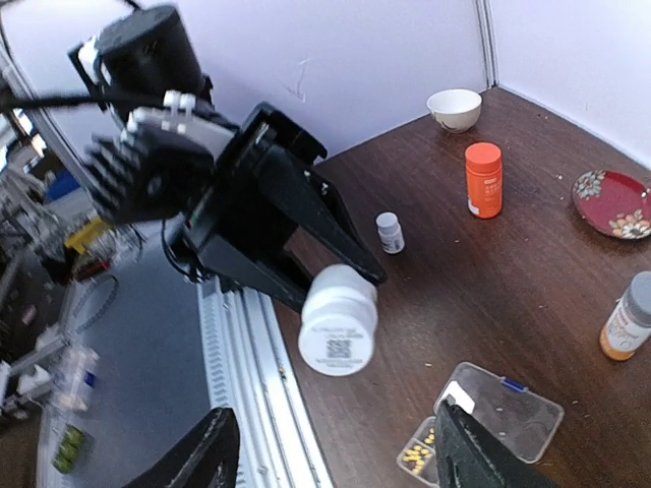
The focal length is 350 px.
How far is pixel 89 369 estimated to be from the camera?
1.683ft

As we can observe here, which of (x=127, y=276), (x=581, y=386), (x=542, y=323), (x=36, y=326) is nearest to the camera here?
(x=581, y=386)

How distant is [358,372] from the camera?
1.310ft

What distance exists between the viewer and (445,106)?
0.68 m

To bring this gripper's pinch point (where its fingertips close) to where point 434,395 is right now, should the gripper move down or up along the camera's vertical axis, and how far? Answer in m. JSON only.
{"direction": "down", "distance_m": 0.119}

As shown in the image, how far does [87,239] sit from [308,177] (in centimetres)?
94.6

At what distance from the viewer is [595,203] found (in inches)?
16.96

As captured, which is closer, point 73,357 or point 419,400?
point 419,400

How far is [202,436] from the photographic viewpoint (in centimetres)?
7.3

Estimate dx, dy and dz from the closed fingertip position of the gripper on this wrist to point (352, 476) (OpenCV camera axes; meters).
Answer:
(0.022, 0.200, 0.221)

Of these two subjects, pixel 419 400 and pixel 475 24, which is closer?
pixel 419 400

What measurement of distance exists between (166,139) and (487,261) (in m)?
0.44

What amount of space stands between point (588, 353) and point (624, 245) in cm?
18.7

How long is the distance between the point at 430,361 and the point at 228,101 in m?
0.61

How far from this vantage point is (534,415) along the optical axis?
0.29 meters

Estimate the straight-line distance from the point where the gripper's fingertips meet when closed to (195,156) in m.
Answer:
0.11

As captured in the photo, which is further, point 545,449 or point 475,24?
point 475,24

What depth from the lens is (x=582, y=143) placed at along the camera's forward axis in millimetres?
535

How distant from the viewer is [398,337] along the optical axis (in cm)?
41.7

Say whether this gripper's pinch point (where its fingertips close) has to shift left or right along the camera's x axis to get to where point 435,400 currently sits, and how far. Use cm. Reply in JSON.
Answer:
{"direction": "right", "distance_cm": 11.6}

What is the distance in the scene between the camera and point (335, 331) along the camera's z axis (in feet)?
0.37

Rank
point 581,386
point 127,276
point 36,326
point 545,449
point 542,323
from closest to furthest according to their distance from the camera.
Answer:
point 545,449
point 581,386
point 542,323
point 127,276
point 36,326

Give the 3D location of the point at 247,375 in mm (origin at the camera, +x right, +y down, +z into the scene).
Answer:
(-113, 184, 438)

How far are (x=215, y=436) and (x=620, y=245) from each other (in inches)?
21.39

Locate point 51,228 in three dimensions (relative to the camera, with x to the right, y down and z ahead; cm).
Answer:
(-98.0, -4.5, 93.6)

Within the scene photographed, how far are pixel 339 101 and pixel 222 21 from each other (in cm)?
31.4

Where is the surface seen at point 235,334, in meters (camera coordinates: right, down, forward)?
(-0.143, 0.141, 0.493)
